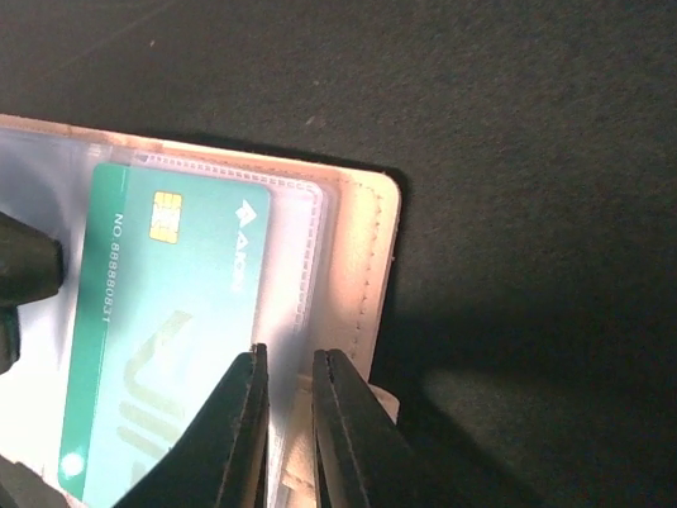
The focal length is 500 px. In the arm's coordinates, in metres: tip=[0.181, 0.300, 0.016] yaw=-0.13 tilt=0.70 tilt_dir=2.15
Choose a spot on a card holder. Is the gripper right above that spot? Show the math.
Card holder: at (344, 318)
Spot straight below the gripper: (290, 378)
Offset right in the image ≈ 0.010 m
Offset up in the image ≈ 0.011 m
Image right, in the arm's axes = (cos(yaw), sin(yaw)) = (cos(-0.13), sin(-0.13)) = (0.992, -0.130)
Image up, in the arm's axes = (-sin(yaw), cos(yaw)) = (0.130, 0.992)
Move = offset right × image right + offset up × image up = 0.010 × (0.992, -0.130) + 0.011 × (0.130, 0.992) = (0.011, 0.010) m
New position = tip + move = (0.181, 0.300) + (0.011, 0.010) = (0.192, 0.310) m
Length of the move = √(0.011² + 0.010²) = 0.015 m
Lined up (within 0.02 m)? 0.015 < 0.02, so yes
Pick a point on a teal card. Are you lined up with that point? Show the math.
Teal card: at (172, 261)
Spot straight below the gripper: (290, 378)
Offset right in the image ≈ -0.028 m
Offset up in the image ≈ 0.022 m
Image right, in the arm's axes = (cos(yaw), sin(yaw)) = (cos(-0.13), sin(-0.13)) = (0.992, -0.130)
Image up, in the arm's axes = (-sin(yaw), cos(yaw)) = (0.130, 0.992)
Move = offset right × image right + offset up × image up = -0.028 × (0.992, -0.130) + 0.022 × (0.130, 0.992) = (-0.025, 0.025) m
New position = tip + move = (0.181, 0.300) + (-0.025, 0.025) = (0.156, 0.325) m
Length of the move = √((-0.025)² + 0.025²) = 0.035 m
Lined up (within 0.02 m)? 0.035 ≥ 0.02, so no
